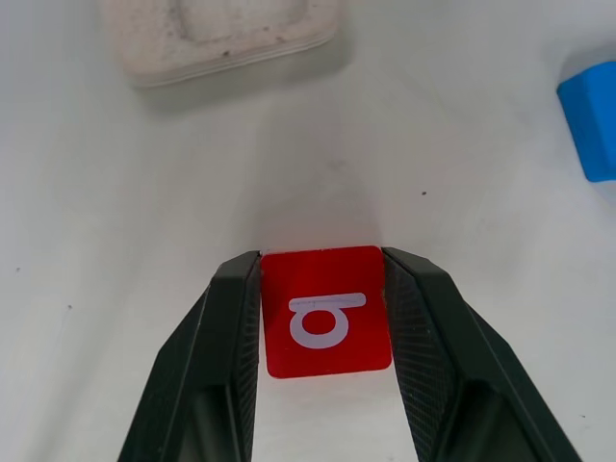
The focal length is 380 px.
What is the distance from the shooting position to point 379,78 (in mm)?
109

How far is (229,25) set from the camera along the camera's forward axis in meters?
0.099

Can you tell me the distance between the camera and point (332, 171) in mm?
110

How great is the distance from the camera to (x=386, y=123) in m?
0.110

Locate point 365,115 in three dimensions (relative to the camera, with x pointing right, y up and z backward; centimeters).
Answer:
(1.8, 3.3, -10.9)

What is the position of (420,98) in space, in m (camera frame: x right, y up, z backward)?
(0.035, 0.039, -0.111)

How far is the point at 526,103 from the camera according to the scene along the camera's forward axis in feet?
0.372

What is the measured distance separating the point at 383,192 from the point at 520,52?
6.0 centimetres

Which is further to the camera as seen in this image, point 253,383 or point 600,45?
point 600,45

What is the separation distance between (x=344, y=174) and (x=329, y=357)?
51 millimetres

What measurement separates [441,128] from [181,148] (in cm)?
7.6

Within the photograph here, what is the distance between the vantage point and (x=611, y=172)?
0.104 m

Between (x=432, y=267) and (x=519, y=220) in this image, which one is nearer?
(x=432, y=267)

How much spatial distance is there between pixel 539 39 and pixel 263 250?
10.4 cm

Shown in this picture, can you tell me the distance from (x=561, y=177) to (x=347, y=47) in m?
0.075

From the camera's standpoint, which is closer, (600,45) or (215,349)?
(215,349)

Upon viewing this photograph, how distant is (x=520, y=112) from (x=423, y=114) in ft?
0.100

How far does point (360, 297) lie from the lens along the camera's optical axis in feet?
0.318

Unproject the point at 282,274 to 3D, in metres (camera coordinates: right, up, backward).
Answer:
(-0.005, -0.011, -0.097)

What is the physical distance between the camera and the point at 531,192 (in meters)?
0.114

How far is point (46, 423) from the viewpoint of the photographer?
0.384 feet
